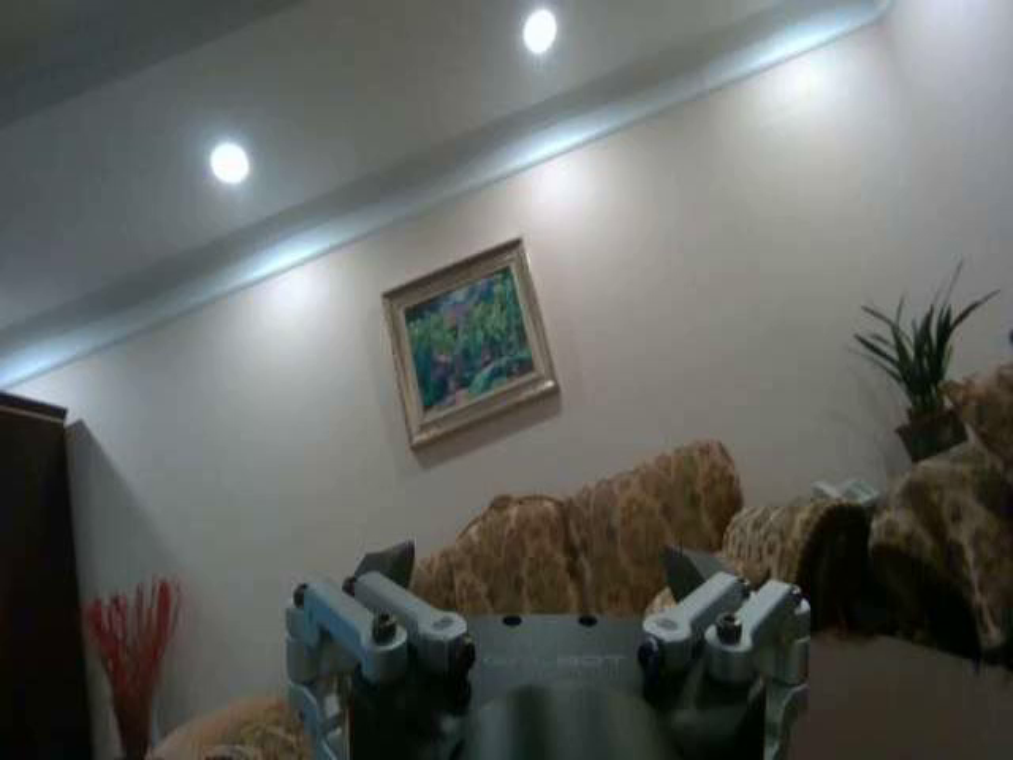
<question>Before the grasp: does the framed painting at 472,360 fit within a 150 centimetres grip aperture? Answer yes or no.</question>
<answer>Yes.</answer>
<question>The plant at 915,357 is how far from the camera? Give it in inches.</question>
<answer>93.5 inches.</answer>
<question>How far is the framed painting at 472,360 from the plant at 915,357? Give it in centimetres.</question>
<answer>213.6 centimetres.</answer>
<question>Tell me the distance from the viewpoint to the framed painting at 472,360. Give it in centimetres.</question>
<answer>277.4 centimetres.</answer>
